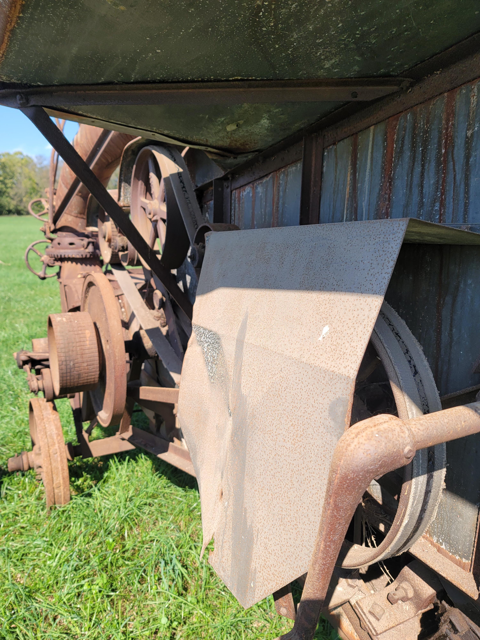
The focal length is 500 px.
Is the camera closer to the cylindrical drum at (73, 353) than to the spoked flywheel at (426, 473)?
No
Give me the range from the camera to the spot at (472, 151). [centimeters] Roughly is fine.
The depth is 99 centimeters.
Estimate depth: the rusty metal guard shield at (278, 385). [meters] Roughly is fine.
Approximately 1.00 meters.
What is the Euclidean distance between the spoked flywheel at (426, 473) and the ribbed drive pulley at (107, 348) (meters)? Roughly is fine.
approx 1.16 meters
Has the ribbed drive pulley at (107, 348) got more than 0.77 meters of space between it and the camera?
Yes
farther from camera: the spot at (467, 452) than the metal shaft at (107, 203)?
No
